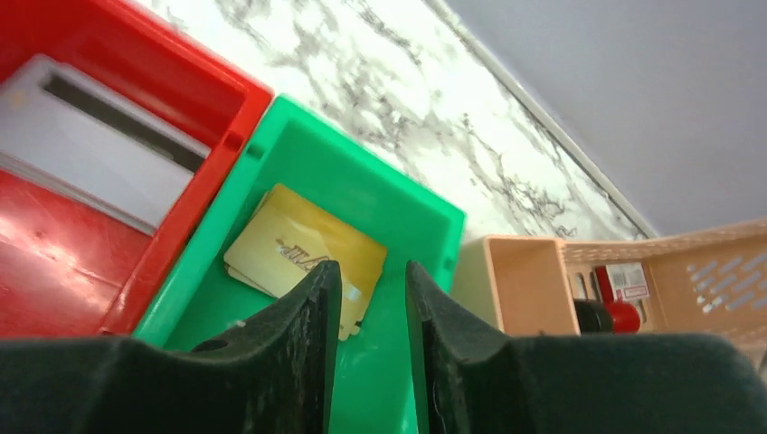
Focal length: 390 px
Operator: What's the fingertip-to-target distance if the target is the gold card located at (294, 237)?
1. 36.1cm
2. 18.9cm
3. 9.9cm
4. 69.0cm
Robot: 3
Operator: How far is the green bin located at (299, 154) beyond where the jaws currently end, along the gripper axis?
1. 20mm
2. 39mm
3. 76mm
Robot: 3
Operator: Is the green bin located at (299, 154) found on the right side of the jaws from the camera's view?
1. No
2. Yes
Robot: 1
